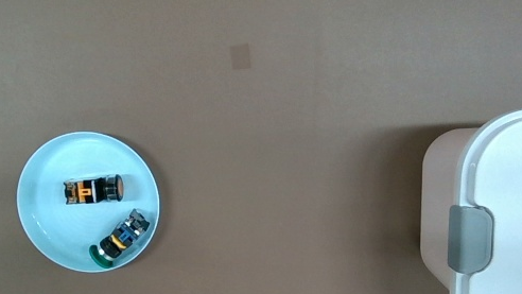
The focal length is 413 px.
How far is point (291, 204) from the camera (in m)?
0.54
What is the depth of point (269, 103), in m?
0.52
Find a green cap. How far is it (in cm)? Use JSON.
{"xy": [120, 237], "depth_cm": 51.6}
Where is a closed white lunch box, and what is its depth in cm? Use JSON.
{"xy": [512, 242], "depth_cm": 38.3}
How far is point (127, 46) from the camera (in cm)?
51.3
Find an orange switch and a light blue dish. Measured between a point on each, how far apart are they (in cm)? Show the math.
Orange switch: at (92, 189), depth ~ 50.5 cm
Light blue dish: at (49, 226), depth ~ 54.8 cm
Gap across the image ~ 8.7 cm
Depth gap = 54.8 - 50.5 = 4.3 cm
Total distance = sqrt(gap across the image**2 + depth gap**2) = sqrt(8.7**2 + 4.3**2) = 9.7 cm
